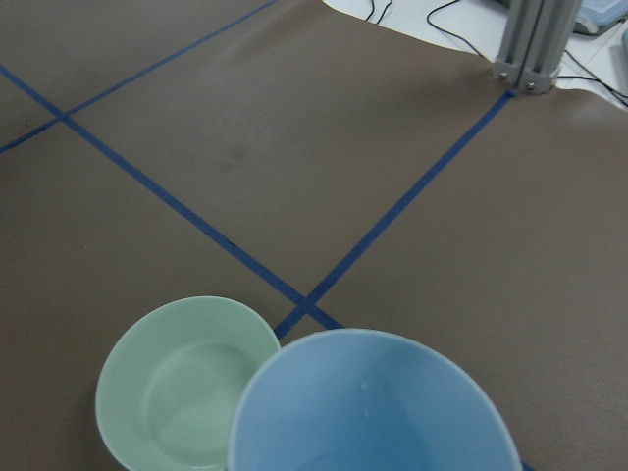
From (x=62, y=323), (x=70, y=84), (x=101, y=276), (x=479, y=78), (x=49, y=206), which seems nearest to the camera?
(x=62, y=323)

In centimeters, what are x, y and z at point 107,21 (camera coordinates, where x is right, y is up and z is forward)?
(-30.7, 31.7, 67.1)

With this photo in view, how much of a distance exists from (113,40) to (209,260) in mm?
428

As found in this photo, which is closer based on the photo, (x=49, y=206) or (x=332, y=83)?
(x=49, y=206)

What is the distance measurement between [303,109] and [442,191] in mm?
188

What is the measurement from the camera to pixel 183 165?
467mm

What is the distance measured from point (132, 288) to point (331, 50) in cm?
38.8

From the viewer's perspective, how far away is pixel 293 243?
0.40 meters

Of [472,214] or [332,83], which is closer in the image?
[472,214]

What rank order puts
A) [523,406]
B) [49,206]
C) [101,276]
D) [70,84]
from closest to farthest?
[523,406] → [101,276] → [49,206] → [70,84]

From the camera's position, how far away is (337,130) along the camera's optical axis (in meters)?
0.49

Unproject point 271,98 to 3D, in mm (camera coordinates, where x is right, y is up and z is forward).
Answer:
(-50, 158, 528)

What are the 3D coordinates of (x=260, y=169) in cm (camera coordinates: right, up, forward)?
(-5.4, 6.5, 45.7)

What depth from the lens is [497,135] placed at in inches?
18.24

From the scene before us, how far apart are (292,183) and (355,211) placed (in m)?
0.07

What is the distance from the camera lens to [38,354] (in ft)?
1.14

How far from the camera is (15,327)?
1.191ft

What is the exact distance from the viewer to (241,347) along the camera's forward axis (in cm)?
33.4

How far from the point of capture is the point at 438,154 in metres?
0.45

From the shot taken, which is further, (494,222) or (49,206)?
(49,206)

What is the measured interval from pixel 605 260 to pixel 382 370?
0.884 feet

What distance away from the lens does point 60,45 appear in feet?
2.09

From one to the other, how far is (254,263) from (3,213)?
0.864 feet
